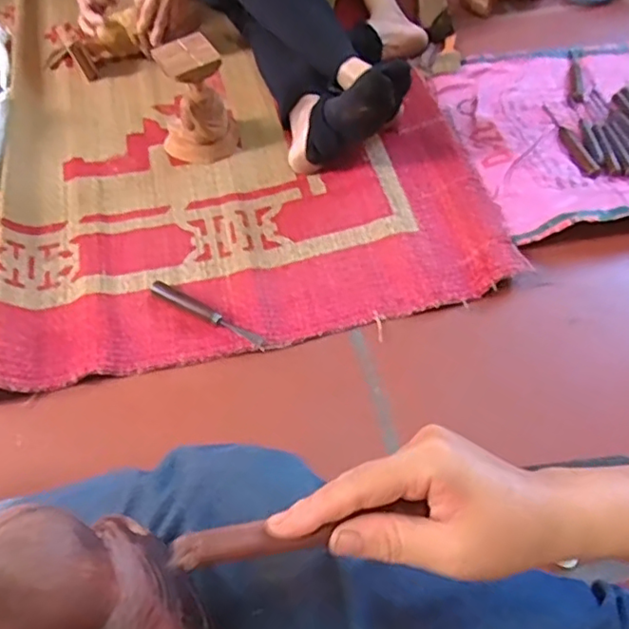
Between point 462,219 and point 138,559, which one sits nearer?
point 138,559

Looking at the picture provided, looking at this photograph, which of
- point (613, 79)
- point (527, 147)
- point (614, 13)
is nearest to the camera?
point (527, 147)

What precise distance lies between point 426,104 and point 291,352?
53.0 centimetres

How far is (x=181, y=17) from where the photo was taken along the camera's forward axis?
106.4cm

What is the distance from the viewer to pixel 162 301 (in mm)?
793

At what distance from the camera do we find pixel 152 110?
1.037 m

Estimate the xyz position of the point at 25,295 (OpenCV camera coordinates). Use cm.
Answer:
(-37.9, -2.6, 78.9)

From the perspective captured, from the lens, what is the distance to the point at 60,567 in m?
0.227

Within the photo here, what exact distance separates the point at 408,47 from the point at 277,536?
102.2cm

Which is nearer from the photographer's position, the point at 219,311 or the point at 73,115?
the point at 219,311

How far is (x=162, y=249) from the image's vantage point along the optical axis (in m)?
0.853

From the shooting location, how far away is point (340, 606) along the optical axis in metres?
0.374

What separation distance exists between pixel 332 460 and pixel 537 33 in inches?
41.63

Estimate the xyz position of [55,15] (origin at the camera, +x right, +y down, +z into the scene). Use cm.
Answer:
(-51.7, -59.6, 120.1)

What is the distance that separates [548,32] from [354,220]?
0.710m

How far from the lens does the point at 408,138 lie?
96.7 cm

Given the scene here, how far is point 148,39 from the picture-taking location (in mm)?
1075

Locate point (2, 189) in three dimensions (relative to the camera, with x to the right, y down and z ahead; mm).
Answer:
(-458, -183, 884)

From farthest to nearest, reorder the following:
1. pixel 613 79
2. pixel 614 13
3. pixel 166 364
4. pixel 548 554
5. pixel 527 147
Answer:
pixel 614 13 → pixel 613 79 → pixel 527 147 → pixel 166 364 → pixel 548 554

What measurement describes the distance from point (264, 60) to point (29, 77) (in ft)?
1.361

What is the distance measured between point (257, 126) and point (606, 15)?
0.765 m

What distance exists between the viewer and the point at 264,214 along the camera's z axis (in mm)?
894
